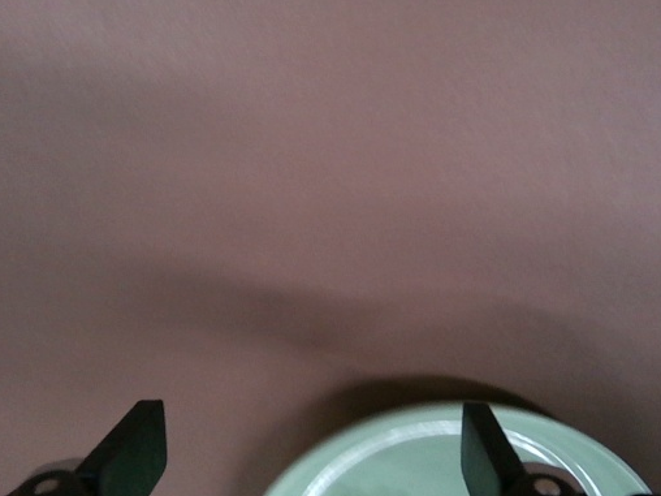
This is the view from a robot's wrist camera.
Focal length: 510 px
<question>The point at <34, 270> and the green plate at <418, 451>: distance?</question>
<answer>Just about 18.9 cm.</answer>
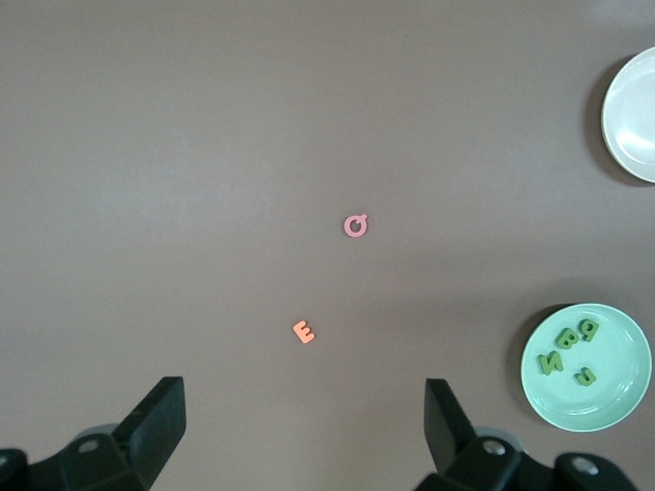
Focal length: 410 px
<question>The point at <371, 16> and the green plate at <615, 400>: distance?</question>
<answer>Just about 69.3 cm.</answer>
